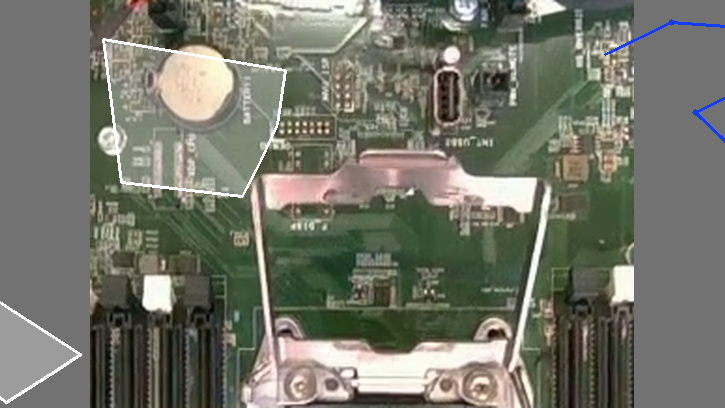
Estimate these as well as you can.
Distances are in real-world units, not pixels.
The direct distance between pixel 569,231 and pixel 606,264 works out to 0.013 metres.
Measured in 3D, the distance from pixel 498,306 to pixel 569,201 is 0.034 metres.
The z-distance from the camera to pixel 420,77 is 0.199 metres.
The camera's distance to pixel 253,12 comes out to 0.201 metres.
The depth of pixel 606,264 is 0.196 metres.
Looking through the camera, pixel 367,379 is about 0.189 metres away.
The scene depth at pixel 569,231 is 0.197 metres.
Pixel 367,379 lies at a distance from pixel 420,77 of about 0.080 metres.
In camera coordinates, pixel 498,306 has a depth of 0.196 metres.
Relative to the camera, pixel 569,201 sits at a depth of 0.197 metres.
